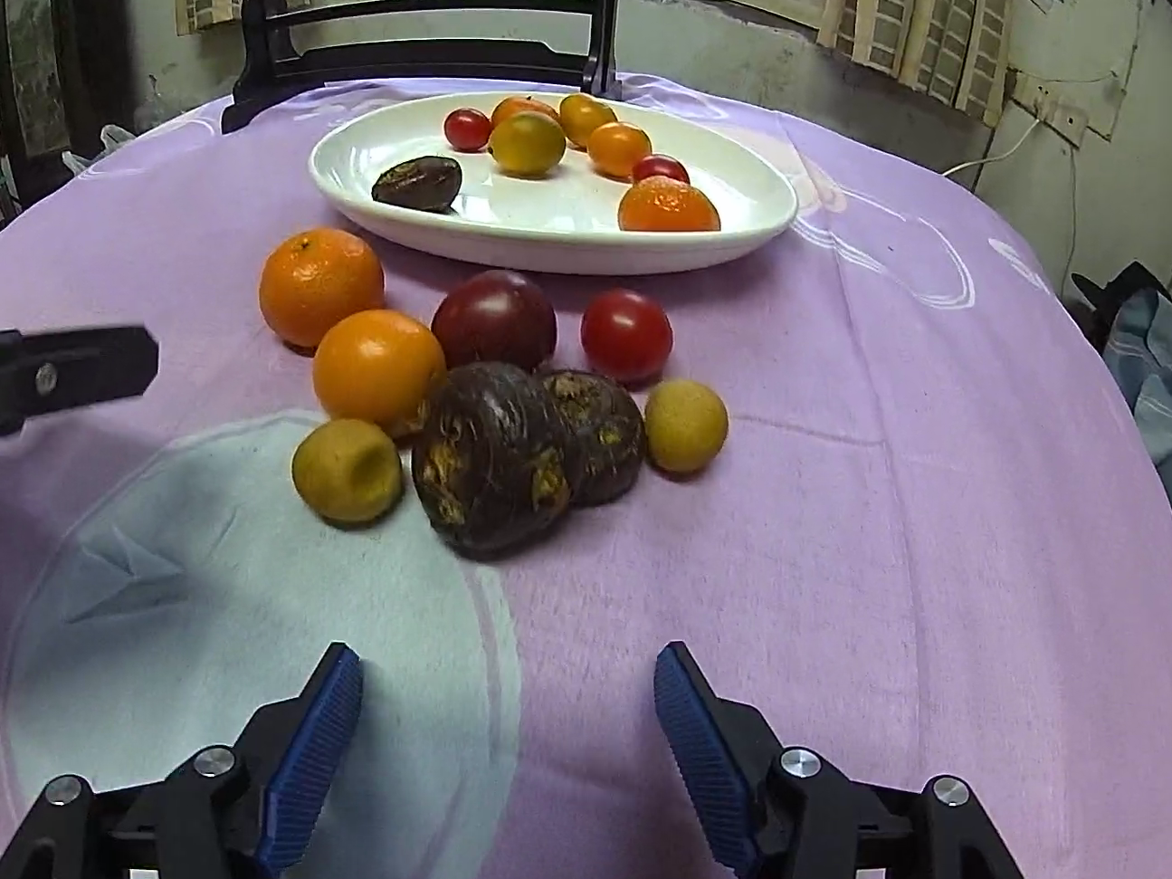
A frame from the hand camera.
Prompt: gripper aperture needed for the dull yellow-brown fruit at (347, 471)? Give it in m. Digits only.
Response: 0.028

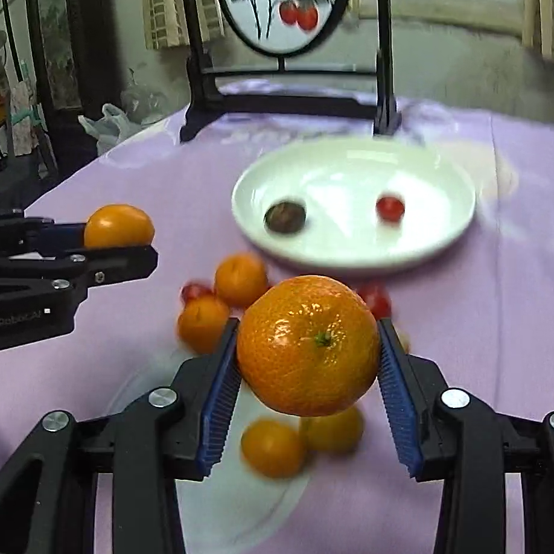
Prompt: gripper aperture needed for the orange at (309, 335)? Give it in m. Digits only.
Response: 0.041

